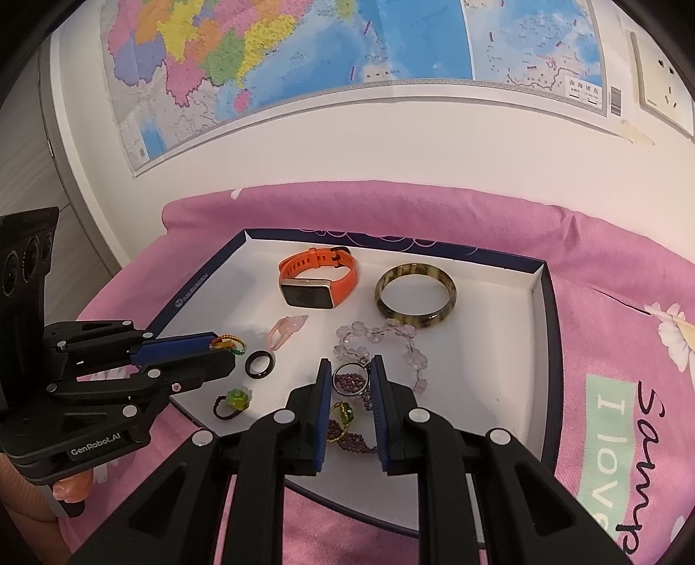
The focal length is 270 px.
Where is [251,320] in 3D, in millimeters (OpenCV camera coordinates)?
(-81, 17, 212)

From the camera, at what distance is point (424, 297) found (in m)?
0.196

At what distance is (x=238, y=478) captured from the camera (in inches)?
2.04

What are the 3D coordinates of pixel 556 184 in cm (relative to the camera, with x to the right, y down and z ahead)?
(20.1, -11.3, 18.2)

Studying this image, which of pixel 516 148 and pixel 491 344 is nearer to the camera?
pixel 491 344

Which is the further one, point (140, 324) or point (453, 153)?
point (140, 324)

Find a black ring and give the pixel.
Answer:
[259,364]

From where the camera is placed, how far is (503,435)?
0.211ft

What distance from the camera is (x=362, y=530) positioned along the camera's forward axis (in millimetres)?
97

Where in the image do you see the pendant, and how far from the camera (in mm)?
[227, 345], 148 mm

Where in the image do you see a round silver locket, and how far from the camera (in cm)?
(351, 380), 15.1 cm

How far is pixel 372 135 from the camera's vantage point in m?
0.241

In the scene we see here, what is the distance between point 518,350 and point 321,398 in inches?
5.33

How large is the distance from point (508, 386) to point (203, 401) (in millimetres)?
206

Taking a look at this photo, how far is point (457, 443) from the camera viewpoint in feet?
0.211

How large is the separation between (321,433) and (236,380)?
0.401ft

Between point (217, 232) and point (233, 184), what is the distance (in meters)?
0.083

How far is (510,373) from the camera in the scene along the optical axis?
0.459 feet

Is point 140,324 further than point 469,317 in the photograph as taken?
Yes

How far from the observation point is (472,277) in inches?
7.70

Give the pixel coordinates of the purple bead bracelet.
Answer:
(348,439)
